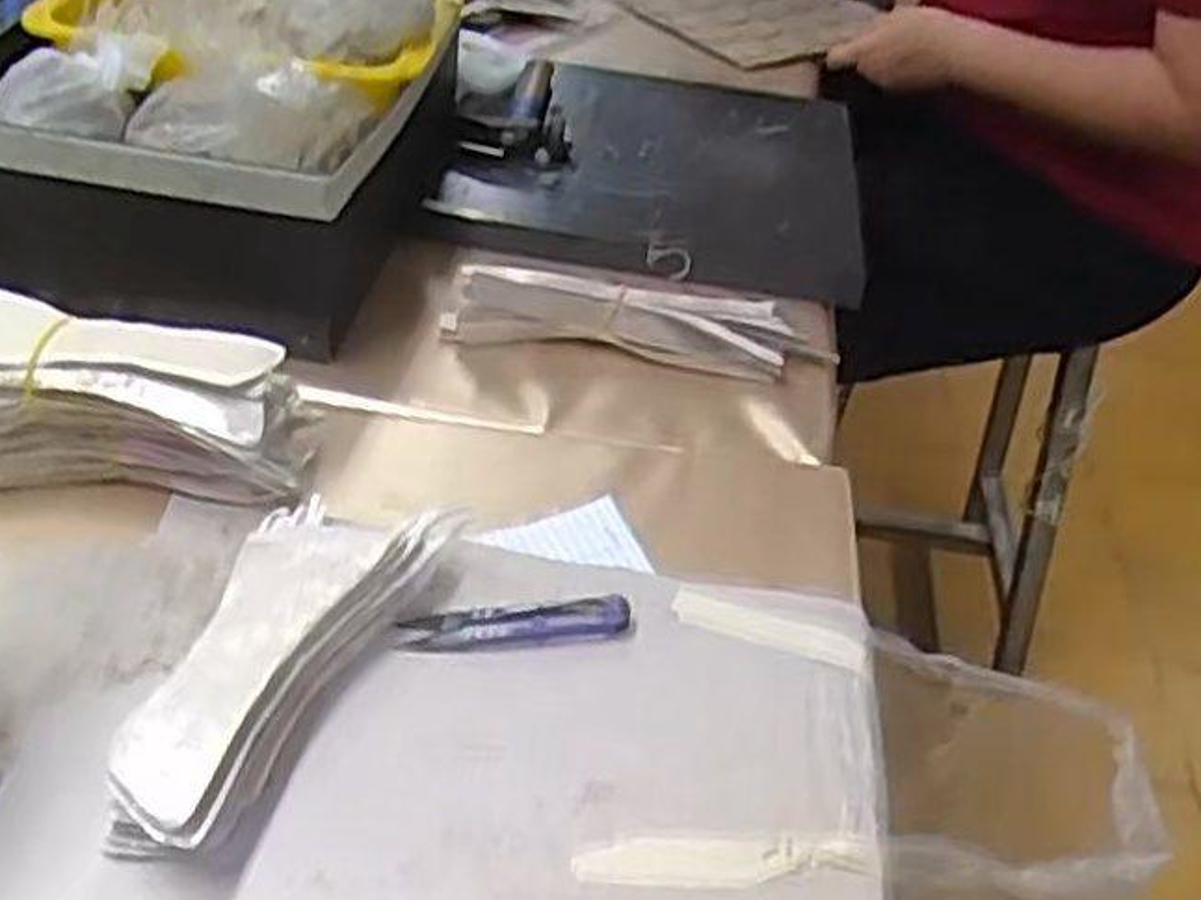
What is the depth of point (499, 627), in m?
0.550
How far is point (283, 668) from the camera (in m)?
0.496
